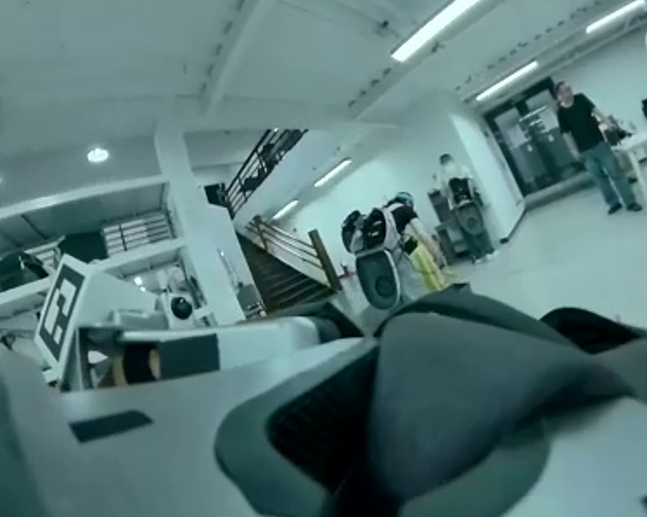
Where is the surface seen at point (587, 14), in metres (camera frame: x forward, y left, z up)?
(1.539, -3.805, 3.643)

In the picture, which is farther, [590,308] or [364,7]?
[364,7]

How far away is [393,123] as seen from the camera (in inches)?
156.98

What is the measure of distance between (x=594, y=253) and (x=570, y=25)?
382.8cm

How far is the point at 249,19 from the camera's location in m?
1.390

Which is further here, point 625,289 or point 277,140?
point 277,140

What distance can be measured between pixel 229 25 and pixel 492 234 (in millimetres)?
4246

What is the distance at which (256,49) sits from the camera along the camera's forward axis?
75.25 inches

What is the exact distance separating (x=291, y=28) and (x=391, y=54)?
3.075 ft

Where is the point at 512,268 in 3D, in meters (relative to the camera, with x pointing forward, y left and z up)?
(2.478, -2.111, -0.193)

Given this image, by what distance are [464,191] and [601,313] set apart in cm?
255.8

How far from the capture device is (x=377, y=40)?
7.003 ft

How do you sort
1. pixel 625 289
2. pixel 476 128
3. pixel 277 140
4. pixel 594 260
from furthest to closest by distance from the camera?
pixel 277 140 > pixel 476 128 > pixel 594 260 > pixel 625 289

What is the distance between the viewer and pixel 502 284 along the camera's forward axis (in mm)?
2291

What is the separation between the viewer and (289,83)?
8.397ft

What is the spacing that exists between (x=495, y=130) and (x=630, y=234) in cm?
426.0

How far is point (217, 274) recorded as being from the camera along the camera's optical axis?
6.929 ft

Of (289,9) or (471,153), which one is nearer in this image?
(289,9)

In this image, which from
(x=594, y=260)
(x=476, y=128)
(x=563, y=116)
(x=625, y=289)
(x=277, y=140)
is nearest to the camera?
(x=625, y=289)

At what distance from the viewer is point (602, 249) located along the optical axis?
152.7 centimetres

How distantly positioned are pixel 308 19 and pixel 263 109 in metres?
1.187

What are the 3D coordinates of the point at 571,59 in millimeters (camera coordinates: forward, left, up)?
(2524, -4464, 3637)

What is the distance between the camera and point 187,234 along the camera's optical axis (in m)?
1.653
